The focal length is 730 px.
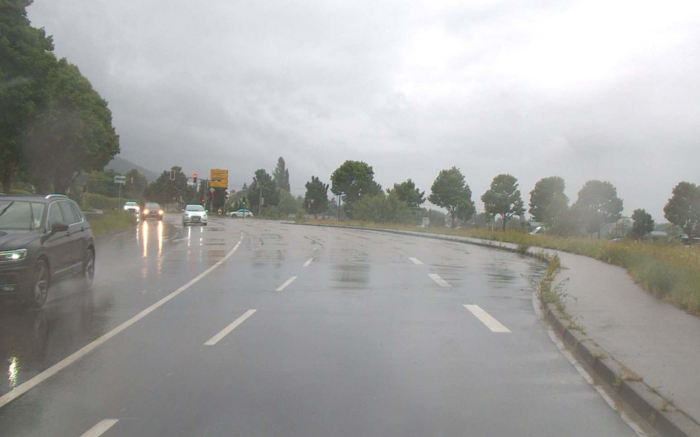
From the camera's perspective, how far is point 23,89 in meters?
33.0

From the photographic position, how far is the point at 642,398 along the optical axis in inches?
230

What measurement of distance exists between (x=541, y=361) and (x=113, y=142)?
60.9m

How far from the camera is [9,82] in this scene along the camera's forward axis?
106ft

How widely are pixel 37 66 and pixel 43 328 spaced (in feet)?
84.5

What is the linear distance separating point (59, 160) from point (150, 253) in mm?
41708

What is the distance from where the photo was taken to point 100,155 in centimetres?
6230

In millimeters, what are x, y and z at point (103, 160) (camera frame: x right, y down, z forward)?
(-23494, -5295, 70960)

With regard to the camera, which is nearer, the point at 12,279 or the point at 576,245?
the point at 12,279

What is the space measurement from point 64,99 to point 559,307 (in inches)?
1537

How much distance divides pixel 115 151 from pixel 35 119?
2990cm

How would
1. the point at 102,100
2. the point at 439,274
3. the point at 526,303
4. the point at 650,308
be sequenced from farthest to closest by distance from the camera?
the point at 102,100
the point at 439,274
the point at 526,303
the point at 650,308

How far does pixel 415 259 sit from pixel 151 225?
163 feet

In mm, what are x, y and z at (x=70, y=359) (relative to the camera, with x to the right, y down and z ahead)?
(-2756, 1327, 7393)

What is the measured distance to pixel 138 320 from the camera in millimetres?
9954

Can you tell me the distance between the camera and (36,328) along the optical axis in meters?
11.3

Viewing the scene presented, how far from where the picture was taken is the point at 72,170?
63.7 m

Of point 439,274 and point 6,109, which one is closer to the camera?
point 439,274

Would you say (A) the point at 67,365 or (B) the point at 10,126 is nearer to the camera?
(A) the point at 67,365

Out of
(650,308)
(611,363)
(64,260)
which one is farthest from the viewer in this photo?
(64,260)

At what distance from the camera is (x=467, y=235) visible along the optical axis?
49.5 m

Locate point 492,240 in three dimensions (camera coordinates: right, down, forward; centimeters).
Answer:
(793, 116, 4040)

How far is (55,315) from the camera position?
449 inches
